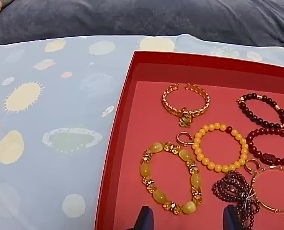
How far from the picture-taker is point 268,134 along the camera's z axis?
252 millimetres

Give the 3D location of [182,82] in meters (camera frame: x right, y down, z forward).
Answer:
(0.055, -0.045, 0.316)

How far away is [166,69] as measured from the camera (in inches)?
12.00

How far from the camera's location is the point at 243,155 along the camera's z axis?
0.227m

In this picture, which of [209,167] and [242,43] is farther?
[242,43]

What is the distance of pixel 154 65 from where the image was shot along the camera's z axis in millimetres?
303

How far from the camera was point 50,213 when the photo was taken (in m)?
0.200

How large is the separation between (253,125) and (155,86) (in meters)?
0.137

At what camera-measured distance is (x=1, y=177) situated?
0.748 ft

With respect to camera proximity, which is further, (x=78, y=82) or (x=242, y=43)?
(x=242, y=43)

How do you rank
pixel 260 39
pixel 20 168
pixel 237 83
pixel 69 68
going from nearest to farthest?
pixel 20 168 < pixel 237 83 < pixel 69 68 < pixel 260 39

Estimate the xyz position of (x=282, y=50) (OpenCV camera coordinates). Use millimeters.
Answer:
(261, -134, 383)

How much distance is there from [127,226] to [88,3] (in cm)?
79.8

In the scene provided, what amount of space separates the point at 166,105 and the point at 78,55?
7.80 inches

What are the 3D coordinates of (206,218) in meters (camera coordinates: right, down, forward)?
(0.056, 0.091, 0.189)

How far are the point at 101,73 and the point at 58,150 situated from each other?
0.462ft

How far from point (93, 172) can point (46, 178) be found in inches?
2.05

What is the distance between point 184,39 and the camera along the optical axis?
1.361ft

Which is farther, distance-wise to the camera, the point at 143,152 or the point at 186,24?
the point at 186,24

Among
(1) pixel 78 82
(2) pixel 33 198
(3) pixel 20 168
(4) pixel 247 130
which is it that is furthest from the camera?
(1) pixel 78 82

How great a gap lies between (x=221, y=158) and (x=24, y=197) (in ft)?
0.694

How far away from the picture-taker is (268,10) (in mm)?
722

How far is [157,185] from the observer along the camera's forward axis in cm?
21.4
